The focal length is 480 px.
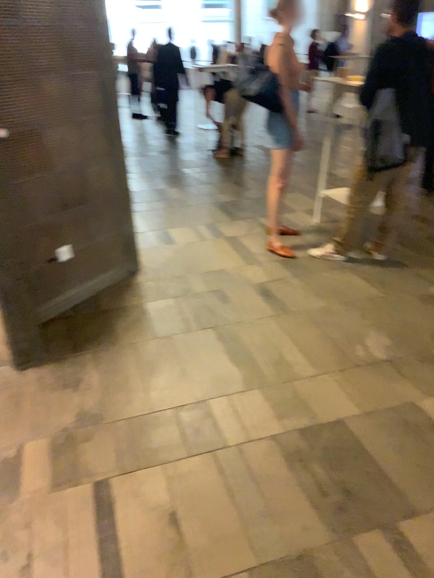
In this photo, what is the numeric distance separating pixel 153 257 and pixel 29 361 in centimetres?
150

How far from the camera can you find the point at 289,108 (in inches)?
136

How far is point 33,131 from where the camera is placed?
2.55 m

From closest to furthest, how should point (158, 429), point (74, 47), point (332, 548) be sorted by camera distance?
1. point (332, 548)
2. point (158, 429)
3. point (74, 47)

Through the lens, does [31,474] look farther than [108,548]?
Yes

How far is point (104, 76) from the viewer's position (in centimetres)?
289

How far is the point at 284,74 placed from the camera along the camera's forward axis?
11.0ft

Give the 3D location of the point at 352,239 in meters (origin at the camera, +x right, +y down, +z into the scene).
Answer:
(0.99, -0.32, 3.50)

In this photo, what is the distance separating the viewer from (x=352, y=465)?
5.98ft

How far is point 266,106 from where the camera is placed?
3584 millimetres

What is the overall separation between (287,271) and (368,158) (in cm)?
93

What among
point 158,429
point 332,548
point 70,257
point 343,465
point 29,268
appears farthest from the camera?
point 70,257

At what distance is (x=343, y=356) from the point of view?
2.47 metres

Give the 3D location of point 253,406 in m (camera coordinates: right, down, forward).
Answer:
(0.17, 0.55, 2.16)

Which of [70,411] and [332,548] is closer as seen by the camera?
[332,548]

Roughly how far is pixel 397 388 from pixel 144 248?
7.80ft

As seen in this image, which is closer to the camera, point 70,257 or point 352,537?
point 352,537

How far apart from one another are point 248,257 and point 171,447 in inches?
78.7

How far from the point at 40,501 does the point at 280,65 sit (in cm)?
299

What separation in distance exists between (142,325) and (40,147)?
3.73ft

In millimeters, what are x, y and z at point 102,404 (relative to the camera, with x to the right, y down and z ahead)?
(-522, 555, 2199)

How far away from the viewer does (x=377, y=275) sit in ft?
10.9

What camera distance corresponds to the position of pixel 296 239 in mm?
3930
